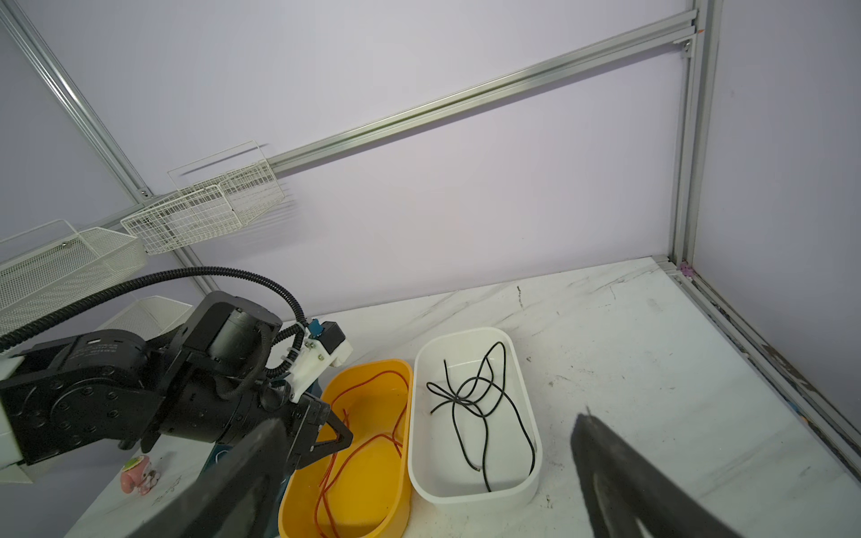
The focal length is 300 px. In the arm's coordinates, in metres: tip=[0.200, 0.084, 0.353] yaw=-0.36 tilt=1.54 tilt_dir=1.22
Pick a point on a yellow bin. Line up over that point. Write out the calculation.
Yellow bin: pixel (369, 494)
Spot straight below the gripper: below the picture
Gap right in the picture ≈ -0.190 m
Gap up in the picture ≈ 0.164 m
Picture right, in the arm's axes = (cos(yaw), sin(yaw)) = (cos(-0.36), sin(-0.36)) = (0.936, -0.352)
Picture up, in the arm's axes = (-sin(yaw), cos(yaw)) = (0.352, 0.936)
Move = gap right · picture right + gap up · picture up = -0.190 · (0.936, -0.352) + 0.164 · (0.352, 0.936) = (-0.120, 0.220) m
New position = tip + move = (0.200, 0.084) + (-0.120, 0.220) = (0.080, 0.304) m
Distance to move = √((-0.120)² + 0.220²) = 0.251 m
Lined up to begin with (within 0.02 m)? 0.251 ≥ 0.02, so no
